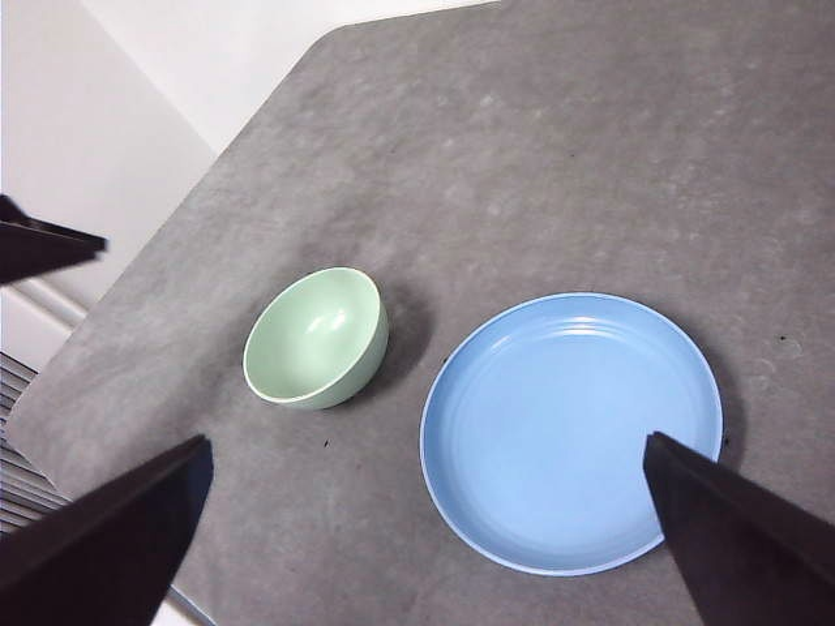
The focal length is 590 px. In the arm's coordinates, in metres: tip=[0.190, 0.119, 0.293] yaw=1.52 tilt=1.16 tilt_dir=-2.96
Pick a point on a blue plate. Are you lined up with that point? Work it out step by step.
Blue plate: at (543, 407)
Spot straight below the gripper: below the image
Offset right in the image ≈ -0.040 m
Offset up in the image ≈ 0.171 m
Image right, in the arm's axes = (cos(yaw), sin(yaw)) = (cos(1.52), sin(1.52)) = (0.051, 0.999)
Image up, in the arm's axes = (-sin(yaw), cos(yaw)) = (-0.999, 0.051)
Move = offset right × image right + offset up × image up = -0.040 × (0.051, 0.999) + 0.171 × (-0.999, 0.051) = (-0.173, -0.031) m
Goal = tip + move = (0.190, 0.119) + (-0.173, -0.031) = (0.017, 0.088) m
Distance to move = √((-0.173)² + (-0.031)²) = 0.176 m
Lined up (within 0.02 m)? 0.176 ≥ 0.02, so no
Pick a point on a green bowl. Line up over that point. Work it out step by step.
Green bowl: at (315, 348)
Spot straight below the gripper: below the image
Offset right in the image ≈ -0.246 m
Offset up in the image ≈ 0.286 m
Image right, in the arm's axes = (cos(yaw), sin(yaw)) = (cos(1.52), sin(1.52)) = (0.051, 0.999)
Image up, in the arm's axes = (-sin(yaw), cos(yaw)) = (-0.999, 0.051)
Move = offset right × image right + offset up × image up = -0.246 × (0.051, 0.999) + 0.286 × (-0.999, 0.051) = (-0.298, -0.231) m
Goal = tip + move = (0.190, 0.119) + (-0.298, -0.231) = (-0.108, -0.112) m
Distance to move = √((-0.298)² + (-0.231)²) = 0.377 m
Already lined up (within 0.02 m)? 0.377 ≥ 0.02, so no
